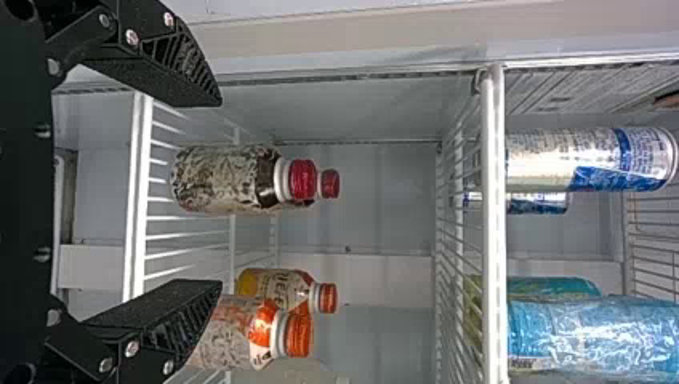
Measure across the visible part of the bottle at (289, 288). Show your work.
True span ≈ 13.2 cm
Edges: (240, 275), (337, 302)
Apparent span = √((337 - 240)² + (302 - 275)²) = 101 px
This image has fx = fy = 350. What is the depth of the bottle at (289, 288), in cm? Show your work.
Distance = focal length × true span / apparent span = 350 × 13.2 / 101 = 45.7 cm
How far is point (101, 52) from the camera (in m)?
0.113
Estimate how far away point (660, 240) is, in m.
0.456
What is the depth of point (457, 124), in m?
0.405
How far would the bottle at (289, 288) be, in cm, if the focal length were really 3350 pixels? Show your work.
Distance = focal length × true span / apparent span = 3350 × 13.2 / 101 = 437.8 cm
